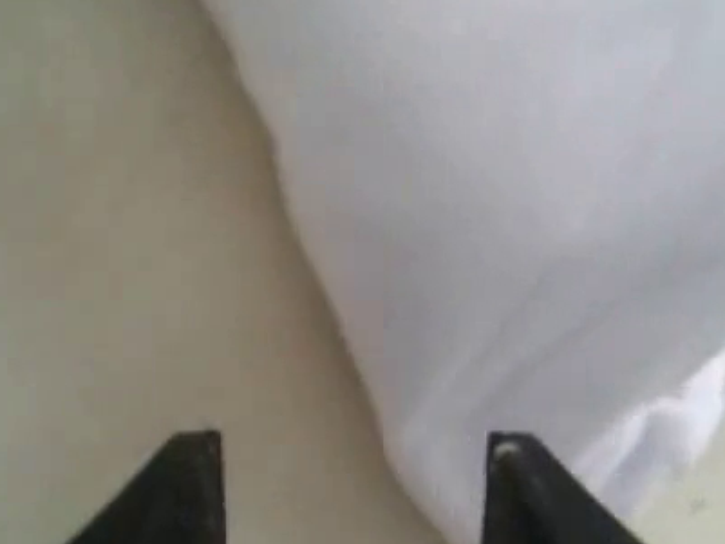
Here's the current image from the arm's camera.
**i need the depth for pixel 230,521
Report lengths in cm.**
15.8 cm

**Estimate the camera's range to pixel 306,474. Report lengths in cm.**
16.3 cm

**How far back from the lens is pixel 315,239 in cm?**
15.2 cm

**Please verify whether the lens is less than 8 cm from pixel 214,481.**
Nope

